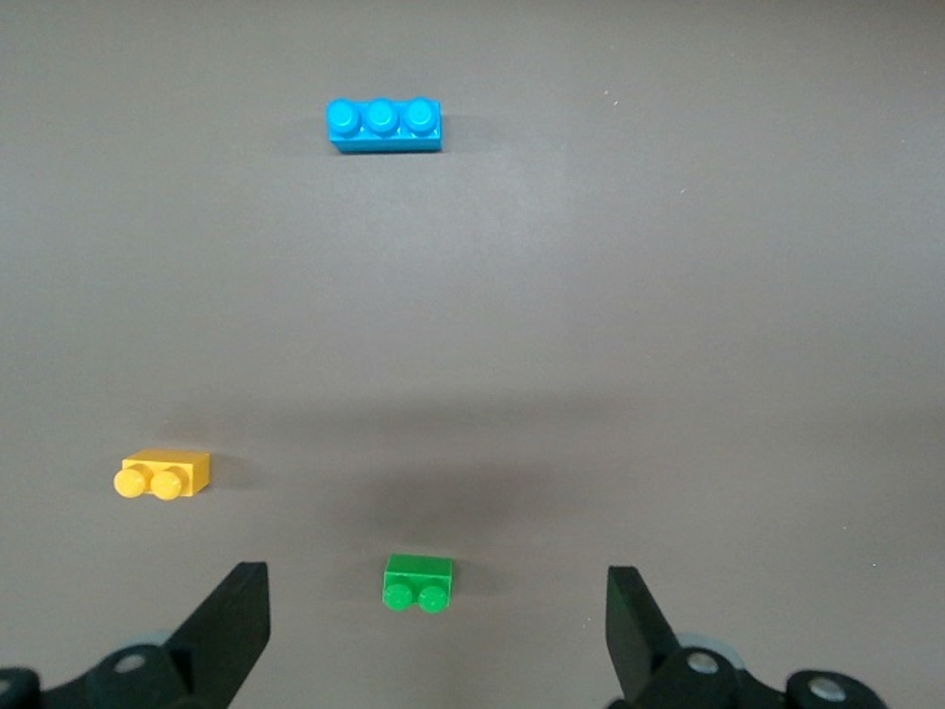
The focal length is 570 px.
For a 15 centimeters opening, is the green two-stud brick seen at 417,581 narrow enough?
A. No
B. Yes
B
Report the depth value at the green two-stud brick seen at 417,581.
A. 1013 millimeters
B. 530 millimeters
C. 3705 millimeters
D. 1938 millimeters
B
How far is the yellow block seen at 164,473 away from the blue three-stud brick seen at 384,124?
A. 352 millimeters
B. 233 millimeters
A
